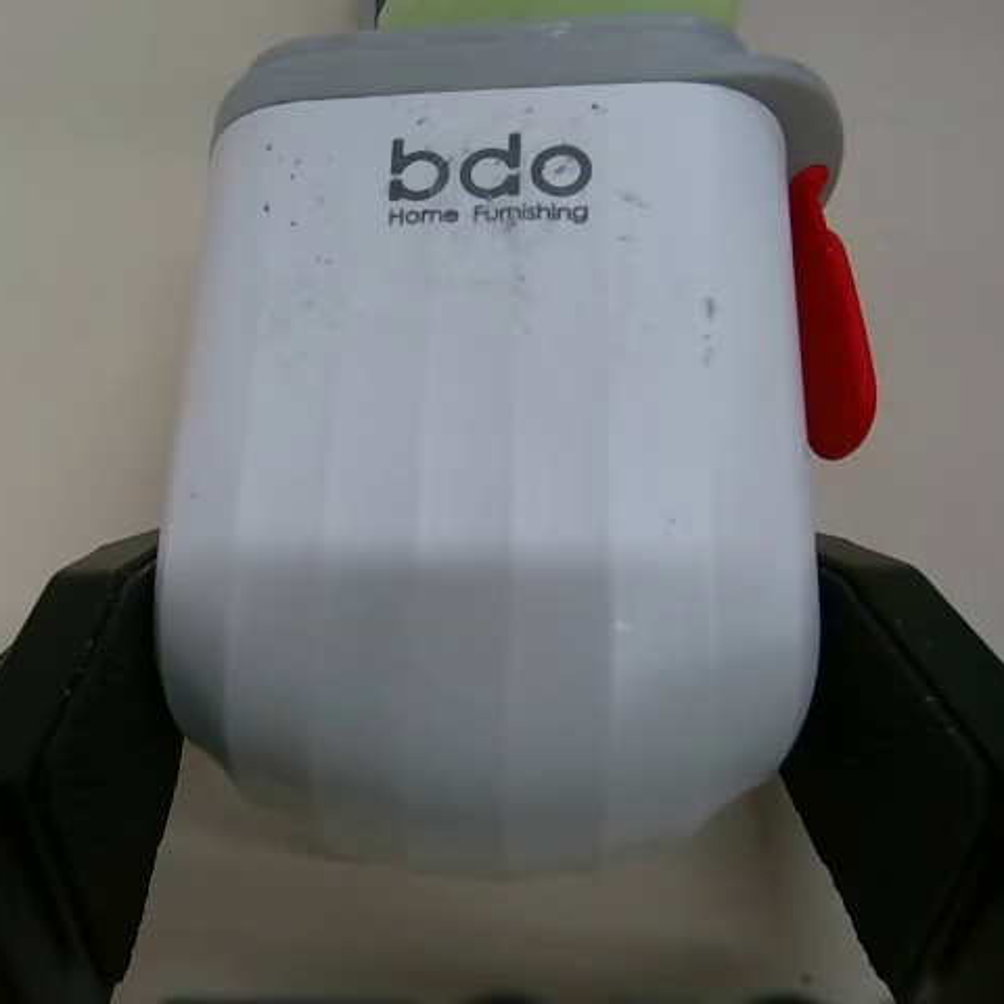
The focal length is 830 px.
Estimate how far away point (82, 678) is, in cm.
6.6
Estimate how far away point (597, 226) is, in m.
0.074
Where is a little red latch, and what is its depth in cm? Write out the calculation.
Location: (835, 339)
Endpoints: (819, 168), (847, 455)
Size in pixels = √((847 - 819)² + (455 - 168)²) = 288 px
Physical size ≈ 3.2 cm
Depth = focal length × physical size / size in pixels = 830 × 3.2 / 288 = 9.2 cm
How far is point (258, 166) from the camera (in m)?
0.082
